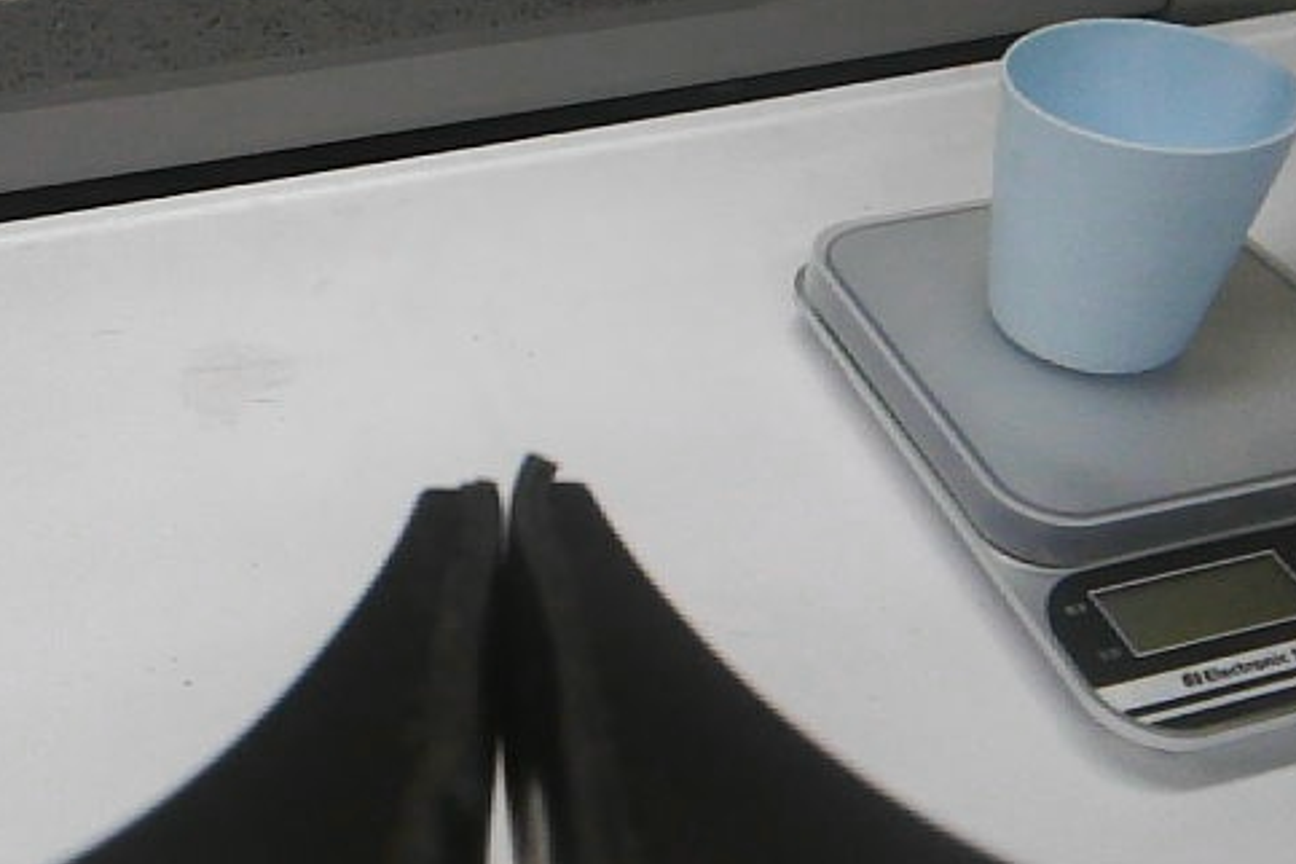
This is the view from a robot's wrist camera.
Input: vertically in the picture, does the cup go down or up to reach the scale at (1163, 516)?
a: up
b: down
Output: b: down
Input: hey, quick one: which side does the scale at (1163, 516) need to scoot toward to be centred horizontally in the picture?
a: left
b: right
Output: a: left
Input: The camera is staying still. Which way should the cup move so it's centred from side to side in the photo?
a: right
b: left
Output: b: left
